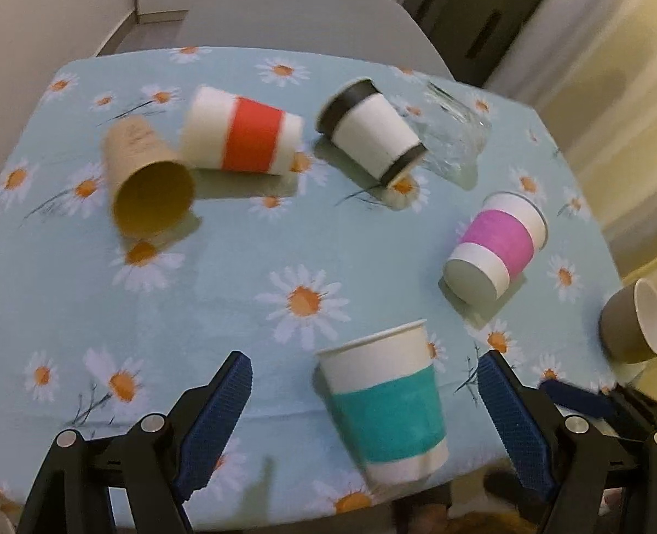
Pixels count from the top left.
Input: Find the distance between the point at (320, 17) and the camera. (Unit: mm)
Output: ~527 millimetres.
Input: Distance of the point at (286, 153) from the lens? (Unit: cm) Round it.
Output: ~26 centimetres.
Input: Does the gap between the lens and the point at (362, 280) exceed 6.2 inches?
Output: Yes.
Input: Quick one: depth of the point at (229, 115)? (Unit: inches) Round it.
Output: ~9 inches.
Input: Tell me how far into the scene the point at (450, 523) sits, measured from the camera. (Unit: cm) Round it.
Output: ~42 centimetres.
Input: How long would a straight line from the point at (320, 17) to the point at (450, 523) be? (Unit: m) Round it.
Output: ~0.95 metres.
